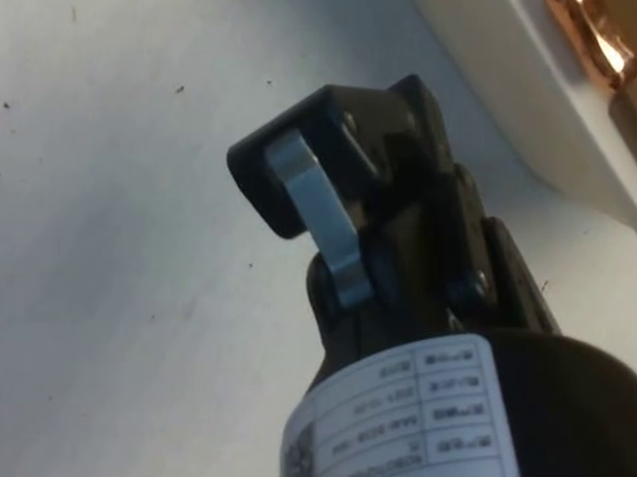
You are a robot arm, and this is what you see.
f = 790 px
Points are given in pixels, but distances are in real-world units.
| spatial distance the spot at (243, 461) to the spot at (556, 4) | 11 inches |
| depth reading for the small copper handle at (590, 26) | 9 inches |
| depth reading for the spot at (185, 18) | 14 inches |
| range to the spot at (556, 4) | 9 inches |
| farther from lens, the spot at (172, 132) or the spot at (243, 461) | the spot at (243, 461) |
